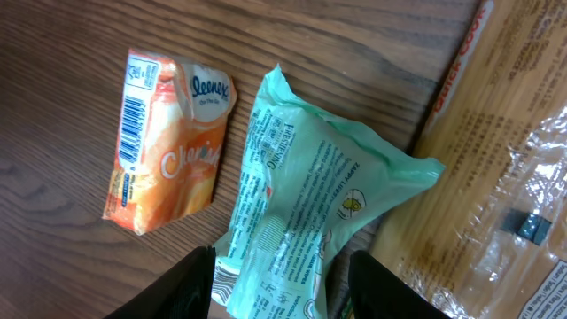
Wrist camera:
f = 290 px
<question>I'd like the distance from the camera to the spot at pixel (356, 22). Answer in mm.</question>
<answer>About 132 mm</answer>
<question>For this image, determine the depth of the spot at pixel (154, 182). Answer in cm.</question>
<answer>About 11.8 cm</answer>
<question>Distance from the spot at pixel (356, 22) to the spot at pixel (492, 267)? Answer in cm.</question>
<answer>About 11.1 cm</answer>
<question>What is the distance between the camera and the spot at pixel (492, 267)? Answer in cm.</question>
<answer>About 9.2 cm</answer>
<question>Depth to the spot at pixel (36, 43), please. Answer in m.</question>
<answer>About 0.210 m</answer>
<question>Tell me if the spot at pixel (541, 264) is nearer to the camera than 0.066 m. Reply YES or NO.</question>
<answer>NO</answer>
